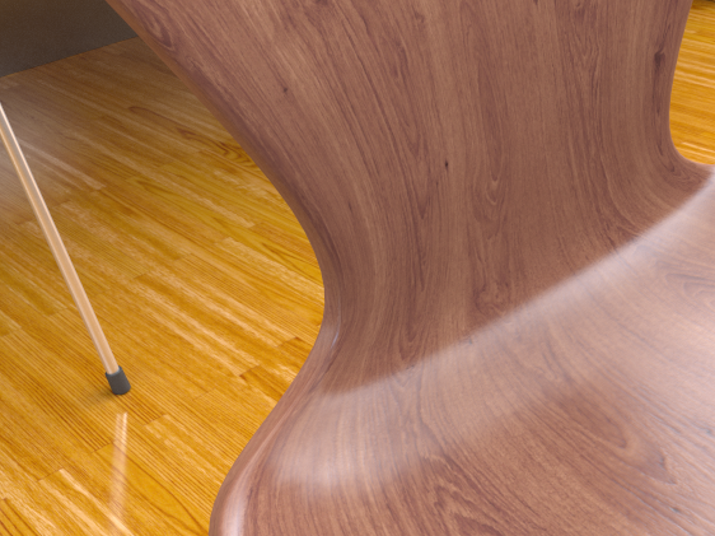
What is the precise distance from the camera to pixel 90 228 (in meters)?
1.35

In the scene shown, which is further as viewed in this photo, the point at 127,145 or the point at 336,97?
the point at 127,145

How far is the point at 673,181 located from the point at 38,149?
4.12 feet

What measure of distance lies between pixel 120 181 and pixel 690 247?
3.62 feet

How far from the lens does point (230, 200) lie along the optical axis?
4.58 feet

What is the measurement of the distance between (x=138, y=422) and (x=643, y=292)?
26.1 inches

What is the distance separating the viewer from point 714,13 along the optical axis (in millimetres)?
1912

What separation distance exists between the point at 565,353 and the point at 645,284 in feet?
0.18

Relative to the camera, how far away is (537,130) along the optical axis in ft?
1.35

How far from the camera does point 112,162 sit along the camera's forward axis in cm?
152

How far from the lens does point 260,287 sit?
121 centimetres

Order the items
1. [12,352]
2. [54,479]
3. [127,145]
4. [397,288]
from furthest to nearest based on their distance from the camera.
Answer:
1. [127,145]
2. [12,352]
3. [54,479]
4. [397,288]

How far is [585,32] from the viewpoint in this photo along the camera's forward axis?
417mm

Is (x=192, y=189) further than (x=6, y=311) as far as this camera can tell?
Yes

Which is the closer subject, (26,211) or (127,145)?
(26,211)

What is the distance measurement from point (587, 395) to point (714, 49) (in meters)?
1.50

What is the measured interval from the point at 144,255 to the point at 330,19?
0.98 m

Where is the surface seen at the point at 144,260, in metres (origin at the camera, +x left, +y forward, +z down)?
(0.24, 1.27, -0.01)

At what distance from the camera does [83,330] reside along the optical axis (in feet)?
3.78

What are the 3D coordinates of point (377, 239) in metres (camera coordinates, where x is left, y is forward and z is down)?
(-0.01, 0.37, -0.01)

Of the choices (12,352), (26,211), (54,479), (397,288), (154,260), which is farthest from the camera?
(26,211)

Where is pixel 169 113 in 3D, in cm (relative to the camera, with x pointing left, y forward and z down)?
(28, 166, -23)

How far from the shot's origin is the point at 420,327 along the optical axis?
1.27 feet
